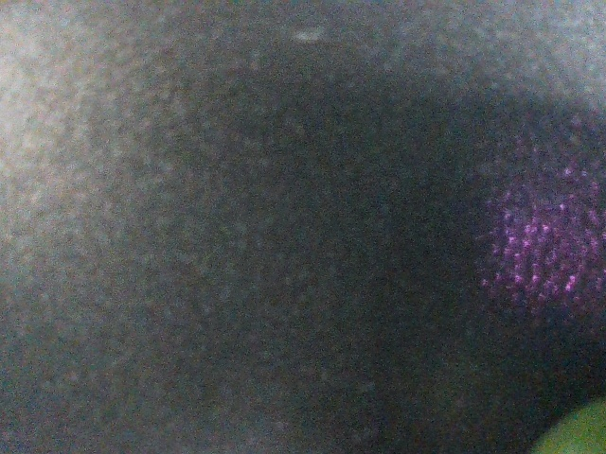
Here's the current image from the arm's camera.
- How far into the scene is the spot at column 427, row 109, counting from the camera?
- Roughly 5.9 centimeters
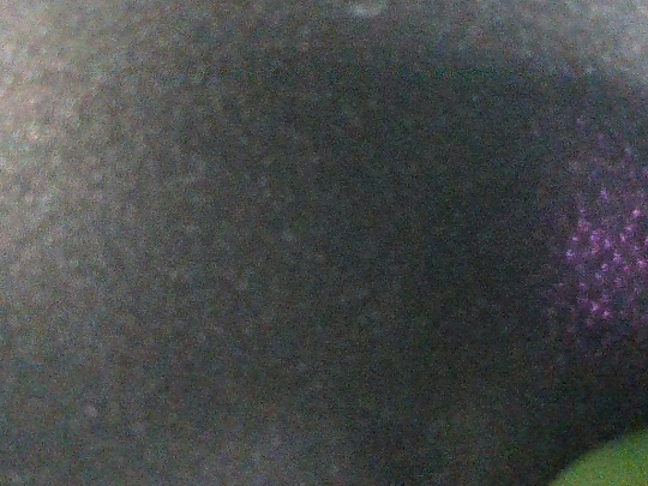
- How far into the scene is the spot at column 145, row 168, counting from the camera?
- Roughly 6.3 centimeters
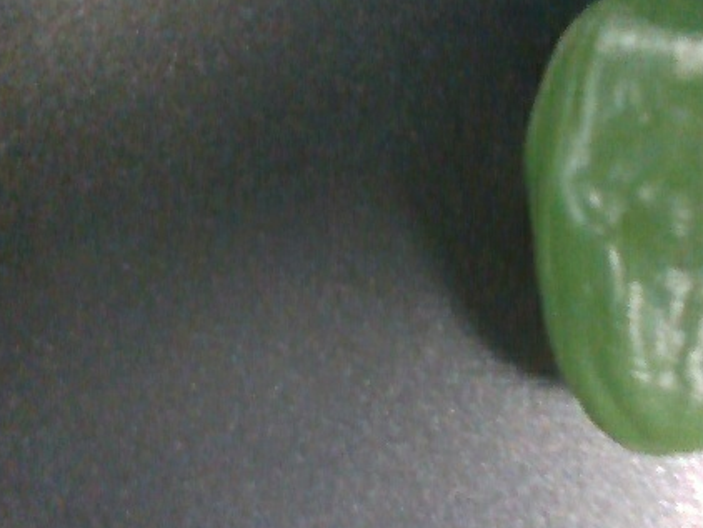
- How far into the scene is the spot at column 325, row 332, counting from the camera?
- Roughly 15.1 centimeters
